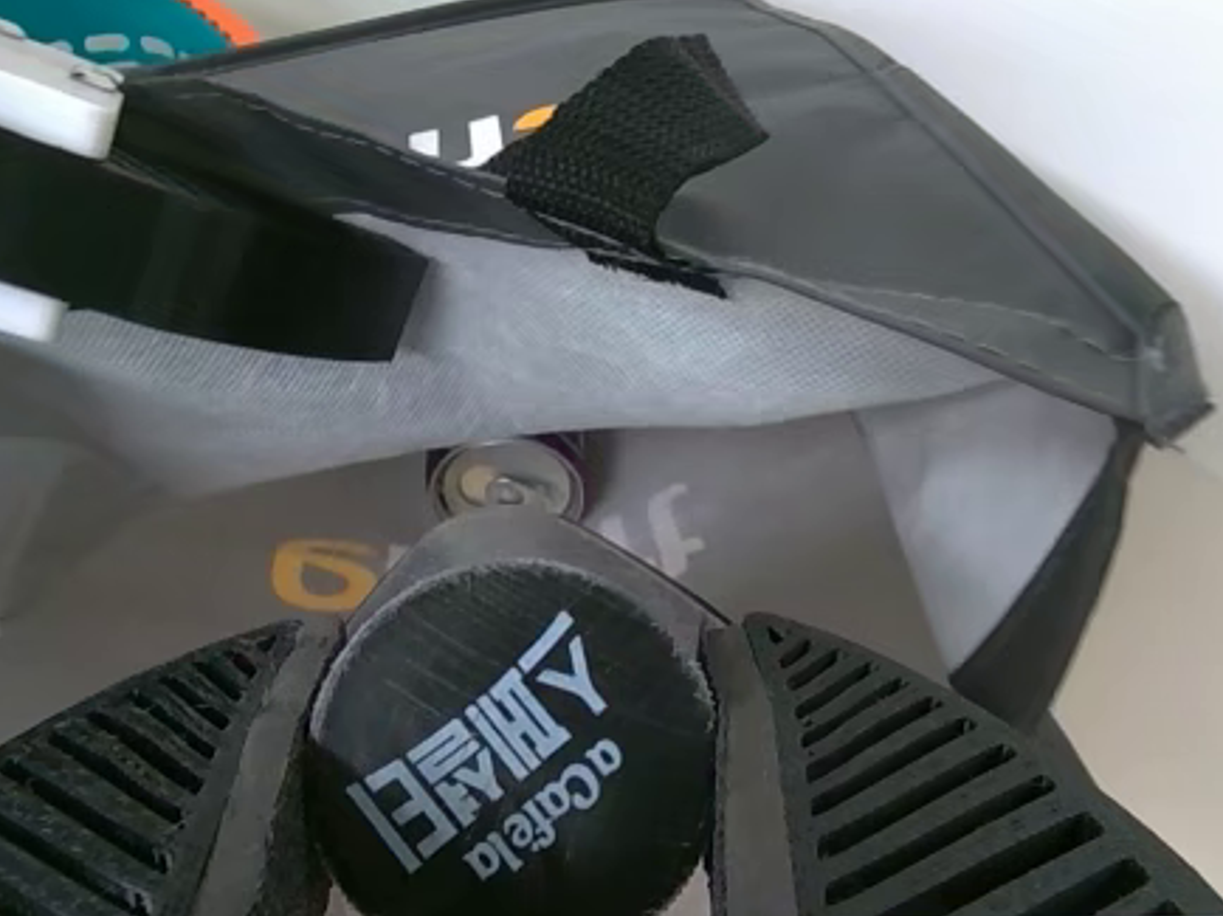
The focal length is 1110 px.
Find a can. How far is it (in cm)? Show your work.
Pixel: (525, 472)
Edges: (429, 476), (581, 476)
Size in the image = 581 - 429 = 152 px
Physical size: about 5.3 cm
Distance = focal length * physical size / size in the image = 1110 * 5.3 / 152 = 38.7 cm
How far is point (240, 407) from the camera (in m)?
0.236
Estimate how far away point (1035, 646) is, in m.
0.188
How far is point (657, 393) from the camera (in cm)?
22.3
